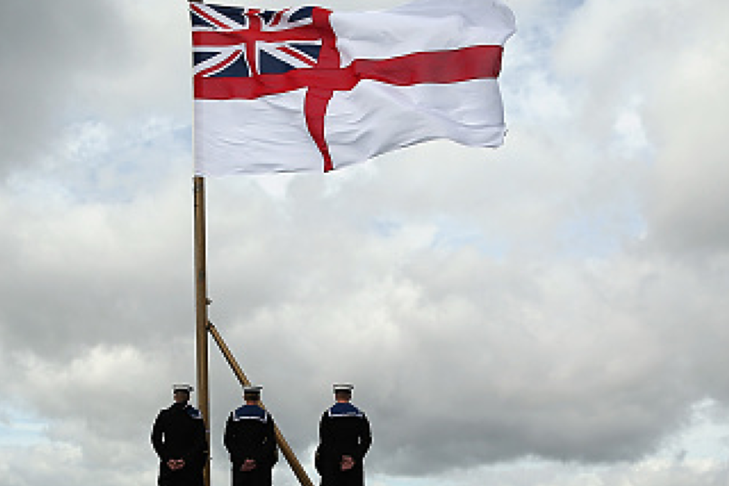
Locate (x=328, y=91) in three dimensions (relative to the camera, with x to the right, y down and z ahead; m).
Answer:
(-0.50, -2.06, 13.41)

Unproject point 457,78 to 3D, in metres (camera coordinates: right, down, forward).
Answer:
(1.25, -2.21, 13.48)

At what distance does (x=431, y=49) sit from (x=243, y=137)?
9.34ft

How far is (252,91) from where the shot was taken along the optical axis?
43.8 ft

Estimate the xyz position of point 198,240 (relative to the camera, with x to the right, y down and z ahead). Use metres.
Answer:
(-2.25, -0.04, 13.17)

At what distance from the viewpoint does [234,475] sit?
1163cm

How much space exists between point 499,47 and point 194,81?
165 inches

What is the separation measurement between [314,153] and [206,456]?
420cm

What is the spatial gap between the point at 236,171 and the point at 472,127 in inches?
126

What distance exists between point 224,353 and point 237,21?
15.5 feet

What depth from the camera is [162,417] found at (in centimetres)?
1186

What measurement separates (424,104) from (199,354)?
452 cm

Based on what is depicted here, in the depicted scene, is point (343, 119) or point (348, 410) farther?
point (343, 119)

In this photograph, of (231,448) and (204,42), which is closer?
(231,448)

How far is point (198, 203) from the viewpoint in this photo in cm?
1326

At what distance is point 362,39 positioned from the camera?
541 inches

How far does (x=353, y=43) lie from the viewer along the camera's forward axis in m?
13.7

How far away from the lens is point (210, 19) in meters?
13.9

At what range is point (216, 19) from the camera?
13896 mm

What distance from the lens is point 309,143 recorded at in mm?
13017
